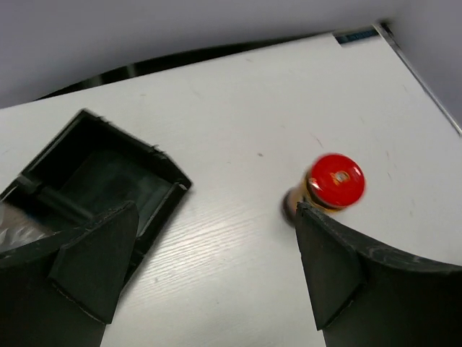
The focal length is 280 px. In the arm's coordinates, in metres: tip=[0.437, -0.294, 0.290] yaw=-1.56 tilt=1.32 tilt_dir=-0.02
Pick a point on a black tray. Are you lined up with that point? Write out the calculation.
Black tray: at (94, 168)
Going straight down, the gripper lands at: (199, 270)
Offset right in the image ~ -0.168 m
Offset up in the image ~ 0.147 m
Image right, in the arm's axes = (cos(yaw), sin(yaw)) = (cos(-1.56), sin(-1.56)) = (0.011, -1.000)
Image up, in the arm's axes = (-sin(yaw), cos(yaw)) = (1.000, 0.011)
Move = offset right * image right + offset up * image up = -0.168 * (0.011, -1.000) + 0.147 * (1.000, 0.011) = (0.145, 0.170) m
New position = tip + move = (0.437, -0.294) + (0.145, 0.170) = (0.582, -0.124) m
Length of the move = sqrt(0.145**2 + 0.170**2) = 0.223 m
Lined up (within 0.02 m)? 0.223 >= 0.02, so no
